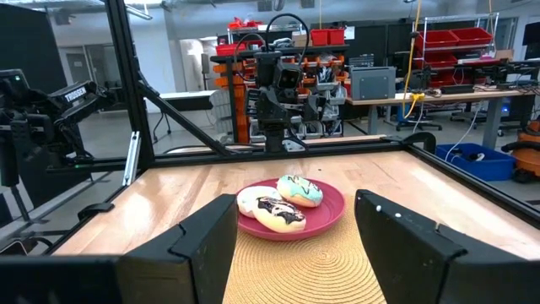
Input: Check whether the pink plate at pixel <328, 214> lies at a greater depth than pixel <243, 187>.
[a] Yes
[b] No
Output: b
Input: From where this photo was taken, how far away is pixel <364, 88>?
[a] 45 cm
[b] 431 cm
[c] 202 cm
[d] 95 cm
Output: c
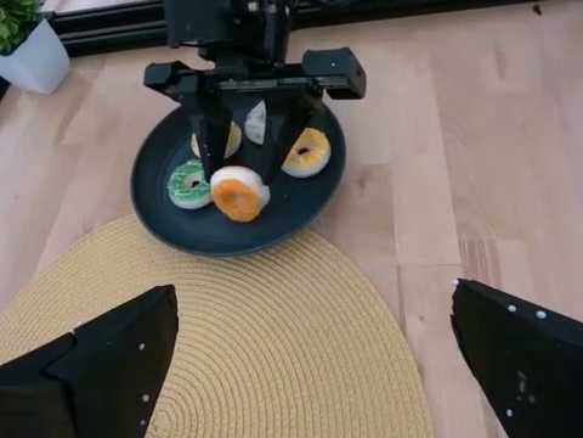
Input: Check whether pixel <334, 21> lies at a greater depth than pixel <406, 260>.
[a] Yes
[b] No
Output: a
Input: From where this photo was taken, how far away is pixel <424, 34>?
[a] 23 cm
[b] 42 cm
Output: b
